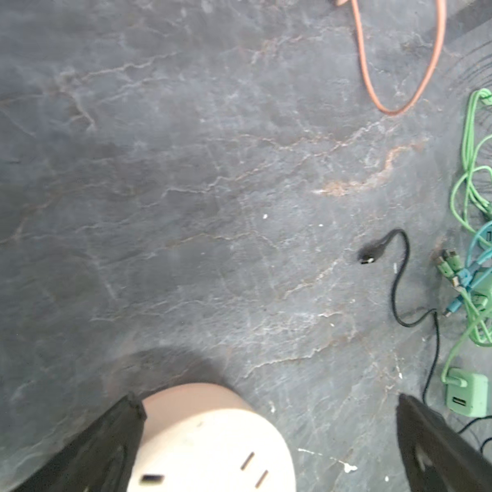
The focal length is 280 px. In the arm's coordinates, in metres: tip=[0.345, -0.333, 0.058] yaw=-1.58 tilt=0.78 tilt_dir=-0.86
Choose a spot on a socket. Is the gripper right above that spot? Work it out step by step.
Socket: at (211, 443)
Where the gripper would land: (202, 362)
Gap right in the image ≈ -0.009 m, after correcting for the viewing angle (in raw pixels, the point is right of the landing spot)
Gap up in the image ≈ -0.020 m
Image right, in the arm's axes = (cos(yaw), sin(yaw)) = (cos(-1.58), sin(-1.58)) = (-0.009, -1.000)
Image up, in the arm's axes = (-sin(yaw), cos(yaw)) = (1.000, -0.009)
Move = gap right * image right + gap up * image up = -0.009 * (-0.009, -1.000) + (-0.020) * (1.000, -0.009) = (-0.020, 0.009) m
New position = tip + move = (0.345, -0.333) + (-0.020, 0.009) = (0.325, -0.324) m
Length of the move = sqrt((-0.020)^2 + 0.009^2) = 0.022 m
Lined up (within 0.02 m)? 0.022 >= 0.02, so no
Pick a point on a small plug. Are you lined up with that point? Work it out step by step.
Small plug: at (369, 256)
Where the gripper would land: (202, 362)
Gap right in the image ≈ 0.129 m
Gap up in the image ≈ 0.048 m
Image right, in the arm's axes = (cos(yaw), sin(yaw)) = (cos(-1.58), sin(-1.58)) = (-0.009, -1.000)
Image up, in the arm's axes = (-sin(yaw), cos(yaw)) = (1.000, -0.009)
Move = gap right * image right + gap up * image up = 0.129 * (-0.009, -1.000) + 0.048 * (1.000, -0.009) = (0.047, -0.129) m
New position = tip + move = (0.345, -0.333) + (0.047, -0.129) = (0.392, -0.462) m
Length of the move = sqrt(0.047^2 + (-0.129)^2) = 0.137 m
Lined up (within 0.02 m)? 0.137 >= 0.02, so no
